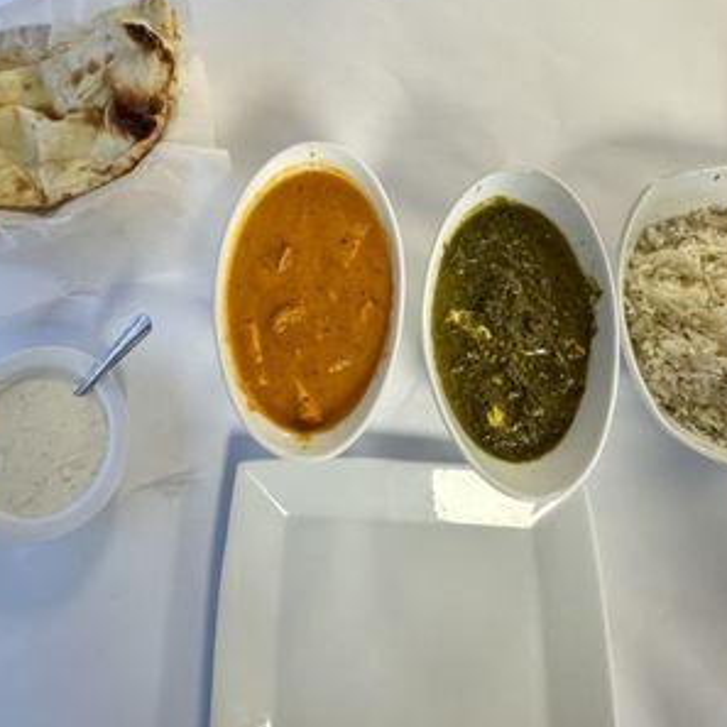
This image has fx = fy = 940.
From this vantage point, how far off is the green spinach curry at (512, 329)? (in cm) approx. 54.8cm
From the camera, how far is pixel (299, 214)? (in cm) approx. 58.2cm
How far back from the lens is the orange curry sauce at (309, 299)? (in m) approx. 0.561m
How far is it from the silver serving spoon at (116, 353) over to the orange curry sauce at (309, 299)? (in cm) approx. 11.8cm
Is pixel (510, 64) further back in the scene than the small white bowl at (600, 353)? yes
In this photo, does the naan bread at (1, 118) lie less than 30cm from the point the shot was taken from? no
